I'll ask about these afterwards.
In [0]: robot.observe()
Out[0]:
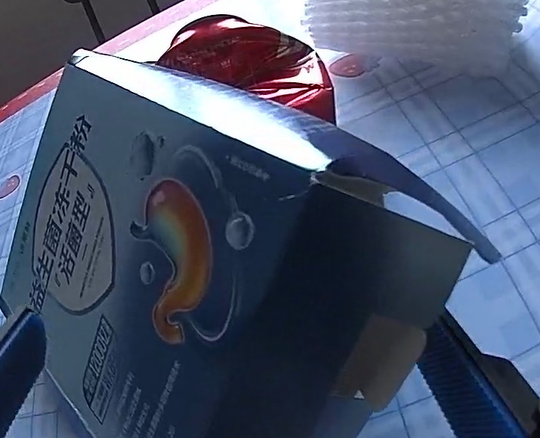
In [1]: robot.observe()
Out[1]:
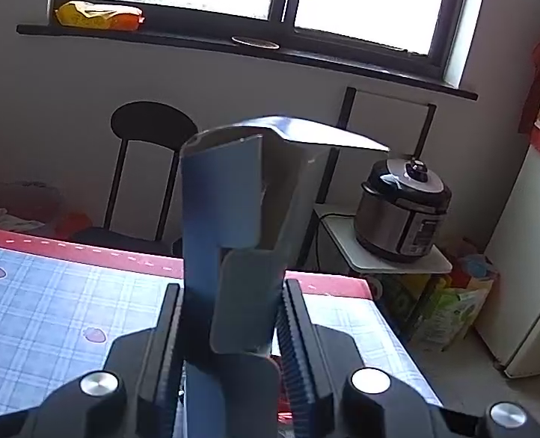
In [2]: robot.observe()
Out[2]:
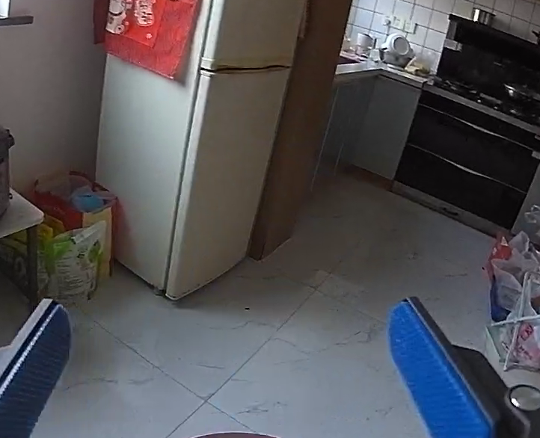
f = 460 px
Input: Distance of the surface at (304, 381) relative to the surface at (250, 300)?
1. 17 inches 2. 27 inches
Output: 1. 17 inches
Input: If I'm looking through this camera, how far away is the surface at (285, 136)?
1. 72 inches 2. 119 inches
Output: 1. 72 inches
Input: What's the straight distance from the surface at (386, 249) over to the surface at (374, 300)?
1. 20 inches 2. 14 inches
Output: 1. 20 inches
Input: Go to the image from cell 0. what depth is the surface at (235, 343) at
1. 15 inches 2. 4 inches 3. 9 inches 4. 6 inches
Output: 2. 4 inches
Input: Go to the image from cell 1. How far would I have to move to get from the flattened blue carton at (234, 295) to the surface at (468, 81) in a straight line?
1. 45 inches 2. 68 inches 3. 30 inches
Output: 2. 68 inches
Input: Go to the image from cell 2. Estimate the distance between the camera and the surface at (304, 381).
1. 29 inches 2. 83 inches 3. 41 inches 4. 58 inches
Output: 4. 58 inches
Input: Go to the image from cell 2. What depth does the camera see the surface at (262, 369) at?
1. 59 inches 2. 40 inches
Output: 1. 59 inches
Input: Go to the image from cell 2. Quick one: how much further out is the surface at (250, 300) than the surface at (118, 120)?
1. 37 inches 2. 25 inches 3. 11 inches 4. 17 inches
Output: 3. 11 inches
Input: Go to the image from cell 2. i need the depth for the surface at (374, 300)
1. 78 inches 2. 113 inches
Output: 1. 78 inches
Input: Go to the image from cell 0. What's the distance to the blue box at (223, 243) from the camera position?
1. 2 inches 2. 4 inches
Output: 2. 4 inches
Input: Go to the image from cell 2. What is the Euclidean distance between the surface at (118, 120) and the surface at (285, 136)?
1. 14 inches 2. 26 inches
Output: 2. 26 inches
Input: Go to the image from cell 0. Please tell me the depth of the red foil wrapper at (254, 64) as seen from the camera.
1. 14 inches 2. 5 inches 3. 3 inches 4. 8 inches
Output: 4. 8 inches
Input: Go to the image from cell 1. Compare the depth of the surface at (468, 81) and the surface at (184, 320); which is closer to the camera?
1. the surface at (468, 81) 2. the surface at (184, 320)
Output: 2. the surface at (184, 320)
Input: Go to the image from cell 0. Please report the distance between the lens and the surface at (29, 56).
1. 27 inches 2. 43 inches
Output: 2. 43 inches
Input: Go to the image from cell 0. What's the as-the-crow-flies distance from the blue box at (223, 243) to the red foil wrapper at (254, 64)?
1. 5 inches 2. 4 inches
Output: 1. 5 inches
